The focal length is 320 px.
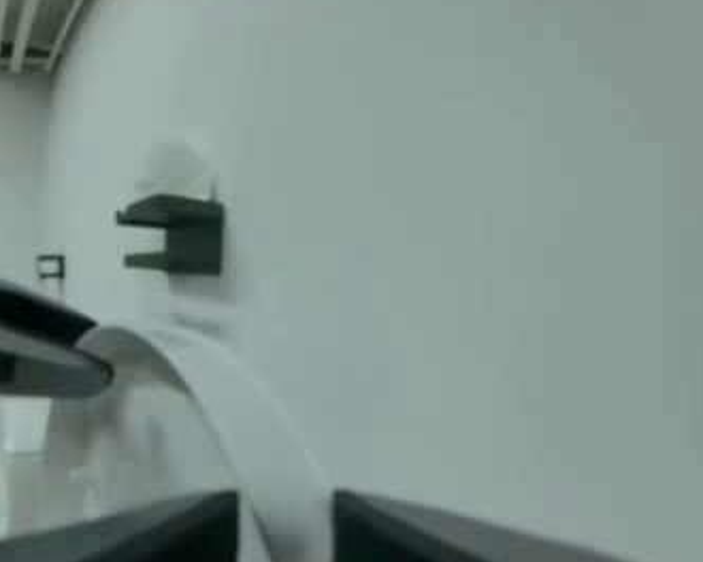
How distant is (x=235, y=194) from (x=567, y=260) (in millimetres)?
359

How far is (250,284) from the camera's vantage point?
37.3 cm

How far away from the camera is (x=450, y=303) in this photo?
25.2 cm

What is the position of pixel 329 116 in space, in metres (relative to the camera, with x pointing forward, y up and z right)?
(0.317, 0.168, -0.018)

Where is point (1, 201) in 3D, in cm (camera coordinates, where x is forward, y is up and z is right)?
(134.1, 65.8, -222.5)

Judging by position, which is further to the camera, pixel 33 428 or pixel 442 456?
pixel 33 428

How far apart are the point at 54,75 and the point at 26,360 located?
2894 millimetres

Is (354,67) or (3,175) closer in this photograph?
(354,67)

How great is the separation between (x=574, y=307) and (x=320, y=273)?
8.50 inches

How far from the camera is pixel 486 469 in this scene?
22.5cm

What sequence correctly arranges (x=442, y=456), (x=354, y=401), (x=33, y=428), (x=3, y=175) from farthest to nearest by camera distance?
(x=3, y=175) > (x=33, y=428) > (x=354, y=401) > (x=442, y=456)

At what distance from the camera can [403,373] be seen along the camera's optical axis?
268mm

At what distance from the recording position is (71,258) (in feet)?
2.992

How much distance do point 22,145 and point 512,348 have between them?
2.803 metres

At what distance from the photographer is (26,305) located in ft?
0.518

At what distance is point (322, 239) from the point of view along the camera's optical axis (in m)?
0.319

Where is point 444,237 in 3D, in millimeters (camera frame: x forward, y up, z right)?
(257, 35, 73)

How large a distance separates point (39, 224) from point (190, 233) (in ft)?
6.752

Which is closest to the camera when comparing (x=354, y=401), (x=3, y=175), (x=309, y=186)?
(x=354, y=401)

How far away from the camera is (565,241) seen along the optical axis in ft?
0.692

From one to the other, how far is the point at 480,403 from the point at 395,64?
298 millimetres

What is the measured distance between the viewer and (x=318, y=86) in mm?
325

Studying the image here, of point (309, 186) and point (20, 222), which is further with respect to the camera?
point (20, 222)
